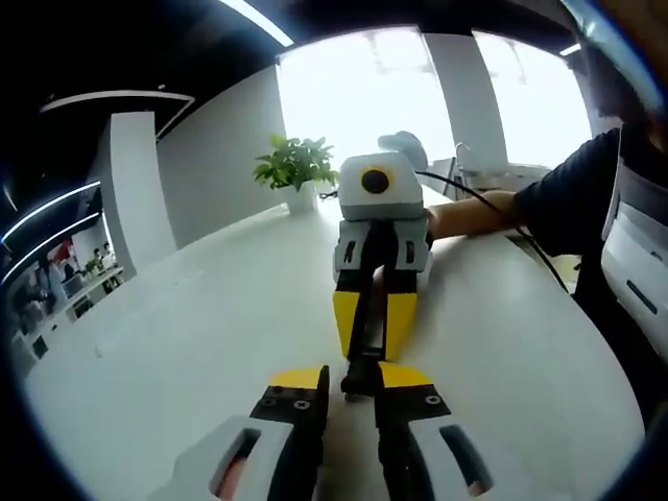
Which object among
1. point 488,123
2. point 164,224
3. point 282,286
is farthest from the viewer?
point 164,224

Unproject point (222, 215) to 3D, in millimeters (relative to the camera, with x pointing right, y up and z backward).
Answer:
(-1605, 632, -2592)

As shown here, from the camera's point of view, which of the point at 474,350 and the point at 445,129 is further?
the point at 445,129

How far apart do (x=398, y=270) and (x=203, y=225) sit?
3299mm

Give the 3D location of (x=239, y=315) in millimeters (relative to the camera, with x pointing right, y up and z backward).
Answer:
(-117, -59, -225)

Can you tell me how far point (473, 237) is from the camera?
12.57 inches

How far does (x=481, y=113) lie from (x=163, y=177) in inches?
173.73

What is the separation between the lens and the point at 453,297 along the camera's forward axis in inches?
7.42

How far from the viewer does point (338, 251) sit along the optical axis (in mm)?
195

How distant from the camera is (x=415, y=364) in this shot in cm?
13.0

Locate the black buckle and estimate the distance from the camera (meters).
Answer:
(363, 351), 0.144 meters

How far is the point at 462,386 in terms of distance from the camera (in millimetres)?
103

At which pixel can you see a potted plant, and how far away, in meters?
(295, 166), 0.809 meters

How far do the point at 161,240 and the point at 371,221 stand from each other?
2.870m

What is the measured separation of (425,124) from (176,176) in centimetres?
340.1

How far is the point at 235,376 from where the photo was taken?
0.462 ft

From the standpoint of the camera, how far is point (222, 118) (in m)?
2.089

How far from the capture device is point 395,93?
174.2cm

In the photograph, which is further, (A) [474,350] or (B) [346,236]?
(B) [346,236]

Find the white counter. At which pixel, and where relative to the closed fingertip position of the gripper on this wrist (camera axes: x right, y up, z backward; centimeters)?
[187, 344], offset (-16.2, -3.6, -5.6)
